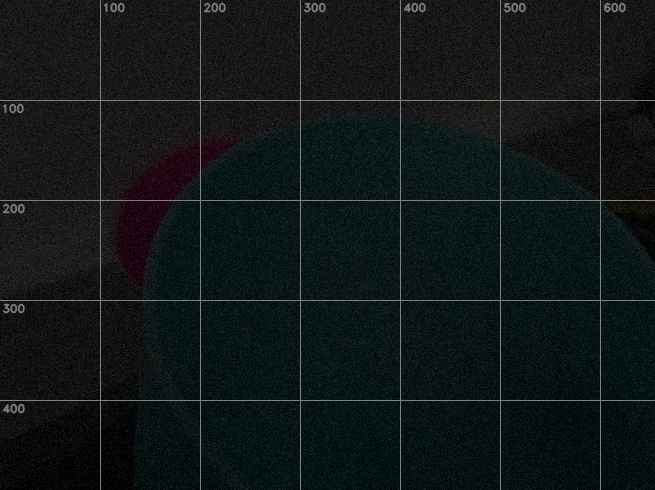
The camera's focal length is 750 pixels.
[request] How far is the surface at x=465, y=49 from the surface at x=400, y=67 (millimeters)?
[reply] 44
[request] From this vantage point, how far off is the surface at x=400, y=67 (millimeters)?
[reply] 471
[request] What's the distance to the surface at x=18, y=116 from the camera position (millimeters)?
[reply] 418
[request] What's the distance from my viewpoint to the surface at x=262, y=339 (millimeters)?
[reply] 134
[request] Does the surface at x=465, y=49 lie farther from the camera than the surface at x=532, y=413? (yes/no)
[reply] Yes
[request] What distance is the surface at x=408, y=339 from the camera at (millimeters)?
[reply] 145
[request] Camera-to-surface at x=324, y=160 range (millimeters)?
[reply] 126
